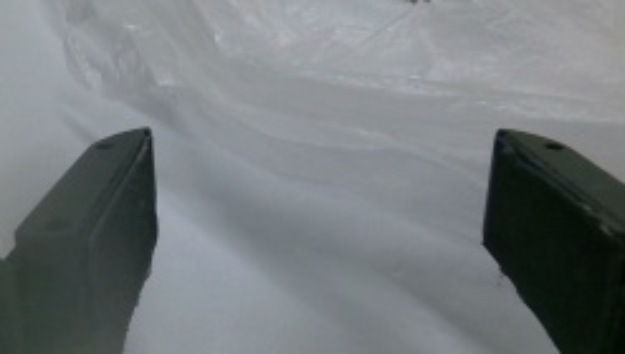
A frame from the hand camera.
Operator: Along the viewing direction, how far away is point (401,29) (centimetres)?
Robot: 20.5 centimetres
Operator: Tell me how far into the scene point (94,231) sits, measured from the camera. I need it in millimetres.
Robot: 68 millimetres
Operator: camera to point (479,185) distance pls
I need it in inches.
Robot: 6.7 inches
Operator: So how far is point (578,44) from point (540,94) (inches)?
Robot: 1.2 inches
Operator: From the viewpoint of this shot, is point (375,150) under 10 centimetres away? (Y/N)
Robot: N
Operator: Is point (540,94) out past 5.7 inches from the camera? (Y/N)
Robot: Y
